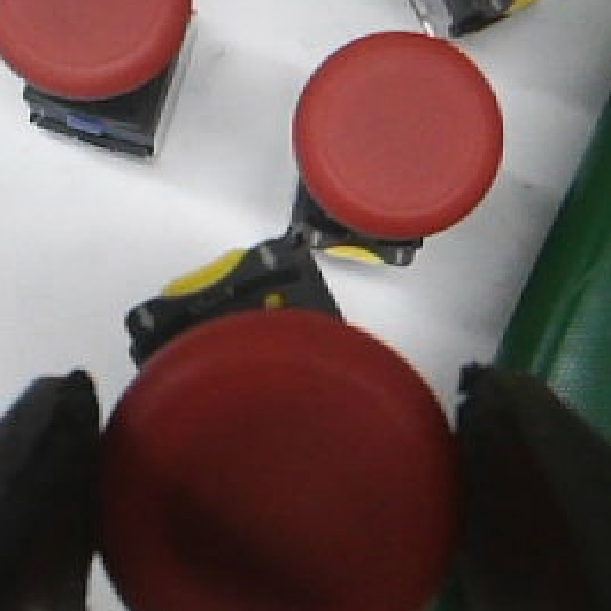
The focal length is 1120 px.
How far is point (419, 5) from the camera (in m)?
0.28
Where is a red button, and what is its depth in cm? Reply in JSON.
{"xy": [281, 455], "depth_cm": 11.2}
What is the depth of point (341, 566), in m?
0.11
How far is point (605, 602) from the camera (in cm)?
8.2
